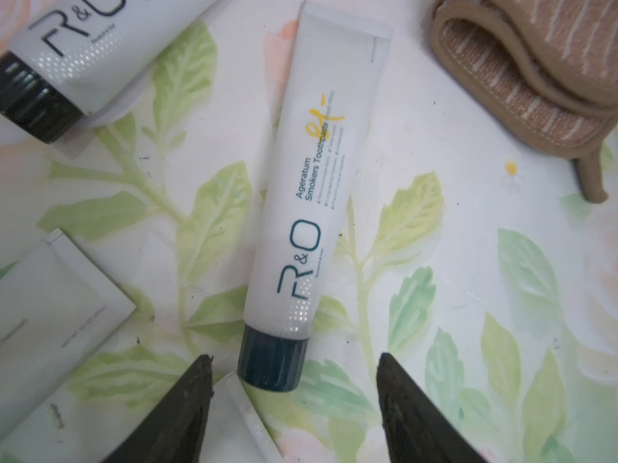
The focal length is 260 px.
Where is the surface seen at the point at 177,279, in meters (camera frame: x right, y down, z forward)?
(-0.060, 0.020, 0.116)

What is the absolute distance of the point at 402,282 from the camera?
0.13 metres

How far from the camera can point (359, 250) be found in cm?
13.0

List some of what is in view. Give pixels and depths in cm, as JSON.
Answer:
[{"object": "toothpaste tube", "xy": [308, 193], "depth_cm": 11.4}, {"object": "table", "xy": [477, 281], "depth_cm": 14.1}, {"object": "folded brown cloth", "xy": [535, 67], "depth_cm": 13.2}]

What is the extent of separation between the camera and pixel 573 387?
147 mm

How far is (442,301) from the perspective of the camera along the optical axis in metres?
0.14

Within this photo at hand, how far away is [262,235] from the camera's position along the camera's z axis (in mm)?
116

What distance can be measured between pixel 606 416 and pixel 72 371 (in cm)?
27.2

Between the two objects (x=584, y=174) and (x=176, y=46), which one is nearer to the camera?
(x=176, y=46)

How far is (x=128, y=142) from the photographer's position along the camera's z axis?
11.6 centimetres

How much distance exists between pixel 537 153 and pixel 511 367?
0.11 meters

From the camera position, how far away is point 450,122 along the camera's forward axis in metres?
0.14

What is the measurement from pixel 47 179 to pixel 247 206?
89 mm

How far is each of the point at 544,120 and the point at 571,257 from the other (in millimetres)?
74

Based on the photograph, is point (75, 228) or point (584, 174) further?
point (584, 174)

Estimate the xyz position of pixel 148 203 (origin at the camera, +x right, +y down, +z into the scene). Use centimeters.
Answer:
(-7.3, -1.2, 11.5)

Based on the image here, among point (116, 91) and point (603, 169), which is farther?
point (603, 169)

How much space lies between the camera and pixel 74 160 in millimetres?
113
